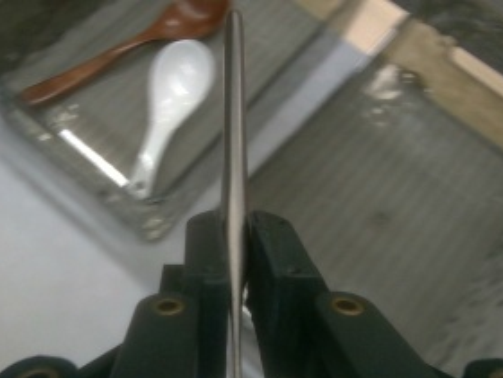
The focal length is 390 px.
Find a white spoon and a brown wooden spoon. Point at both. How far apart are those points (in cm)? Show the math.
White spoon: at (180, 78), depth ~ 28.1 cm
Brown wooden spoon: at (191, 18), depth ~ 29.8 cm
Difference across the image ~ 5.2 cm
Depth difference = 29.8 - 28.1 = 1.7 cm
Distance = sqrt(difference across the image**2 + depth difference**2) = sqrt(5.2**2 + 1.7**2) = 5.5 cm
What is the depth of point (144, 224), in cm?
26.1
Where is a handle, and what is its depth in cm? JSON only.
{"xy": [60, 85], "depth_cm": 28.2}
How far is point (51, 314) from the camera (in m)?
0.238
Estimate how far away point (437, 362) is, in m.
0.234
